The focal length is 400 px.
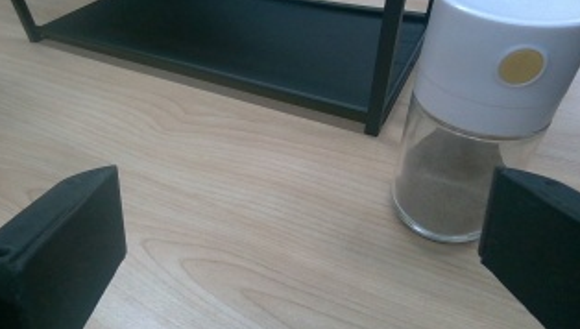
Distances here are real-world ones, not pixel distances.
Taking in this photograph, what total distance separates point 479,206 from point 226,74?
212 mm

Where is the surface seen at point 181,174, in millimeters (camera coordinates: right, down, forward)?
(-67, 6, 247)

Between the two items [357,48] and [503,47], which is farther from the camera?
[357,48]

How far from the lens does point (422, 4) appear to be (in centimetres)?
51.5

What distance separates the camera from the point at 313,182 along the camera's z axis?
0.243 m

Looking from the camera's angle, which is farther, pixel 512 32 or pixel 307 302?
pixel 307 302

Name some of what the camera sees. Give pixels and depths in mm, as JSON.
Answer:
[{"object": "wood-grain tabletop", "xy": [242, 239], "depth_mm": 210}]

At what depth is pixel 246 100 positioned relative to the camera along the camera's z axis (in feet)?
1.014

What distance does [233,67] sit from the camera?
1.080ft

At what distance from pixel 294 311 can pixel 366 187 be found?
0.294 ft

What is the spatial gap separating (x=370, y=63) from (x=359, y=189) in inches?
5.58

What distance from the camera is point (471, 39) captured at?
137 millimetres

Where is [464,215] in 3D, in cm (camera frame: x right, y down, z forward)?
(7.9, 2.3, 18.9)

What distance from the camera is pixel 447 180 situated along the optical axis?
178 mm

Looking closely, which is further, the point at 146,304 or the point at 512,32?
the point at 146,304

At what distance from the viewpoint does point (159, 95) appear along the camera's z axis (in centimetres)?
31.6

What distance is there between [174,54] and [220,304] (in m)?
0.241

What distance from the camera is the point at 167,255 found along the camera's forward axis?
0.201 m
